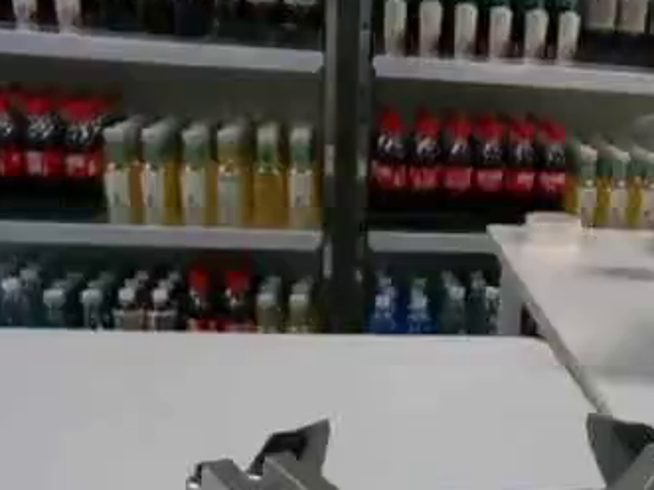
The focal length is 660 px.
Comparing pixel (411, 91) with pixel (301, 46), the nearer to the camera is pixel (301, 46).
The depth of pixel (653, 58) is 1.37 m.
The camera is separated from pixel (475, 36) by 1.39 m.
